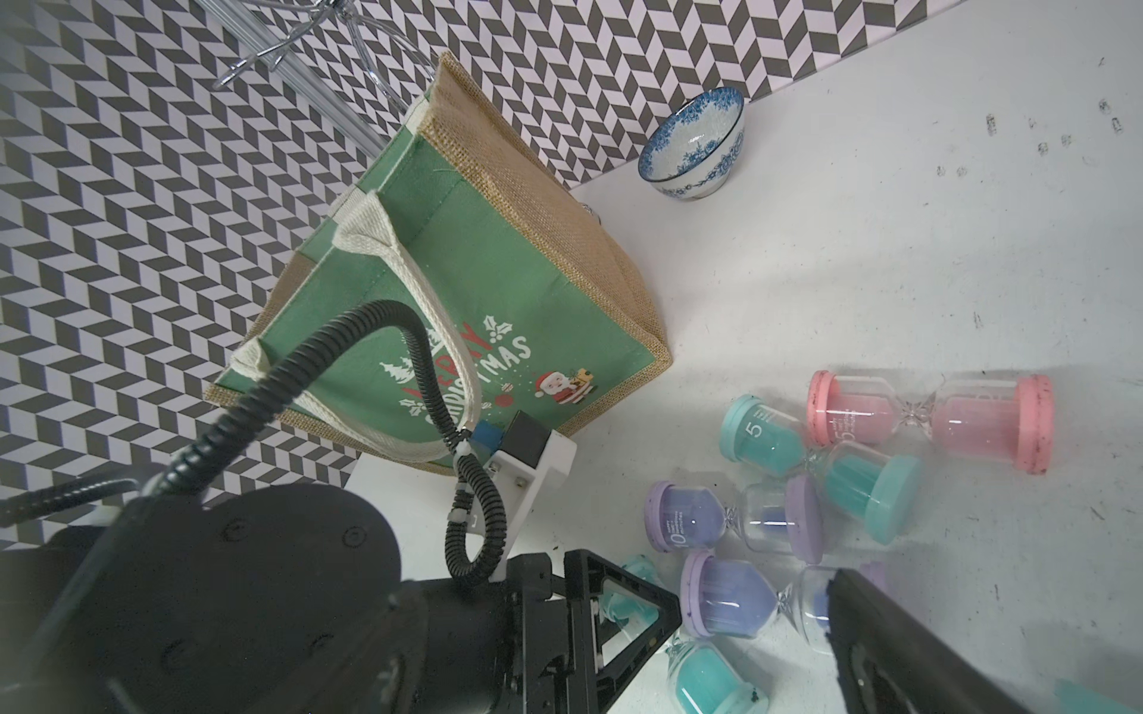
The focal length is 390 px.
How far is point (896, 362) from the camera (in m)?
0.253
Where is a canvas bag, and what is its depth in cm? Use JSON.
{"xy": [458, 231], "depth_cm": 24.4}
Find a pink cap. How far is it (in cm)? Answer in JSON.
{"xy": [1033, 388], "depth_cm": 18.2}
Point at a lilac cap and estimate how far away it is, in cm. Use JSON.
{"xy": [807, 539], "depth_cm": 21.1}
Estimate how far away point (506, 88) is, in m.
0.583
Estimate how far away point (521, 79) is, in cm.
56.4
